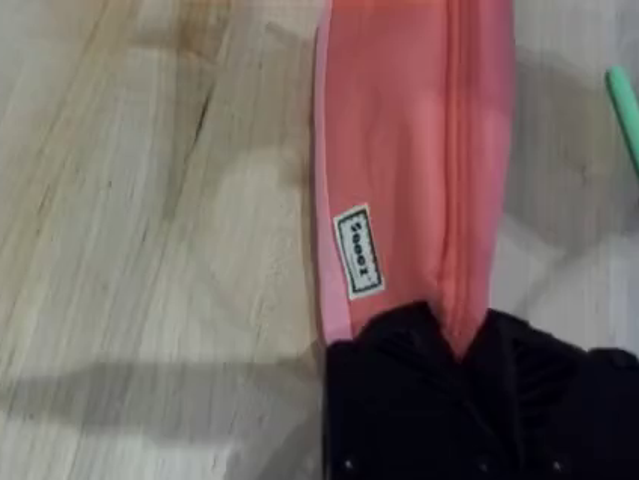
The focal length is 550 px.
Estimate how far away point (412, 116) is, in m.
0.193
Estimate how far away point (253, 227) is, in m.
0.269
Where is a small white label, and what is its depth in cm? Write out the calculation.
Location: (354, 239)
Endpoints: (349, 211), (367, 295)
Size in pixels = √((367 - 349)² + (295 - 211)²) = 86 px
Real size ≈ 3.3 cm
Distance from the camera = focal length × real size / size in pixels = 550 × 3.3 / 86 = 21.1 cm
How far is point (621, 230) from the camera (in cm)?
30.1
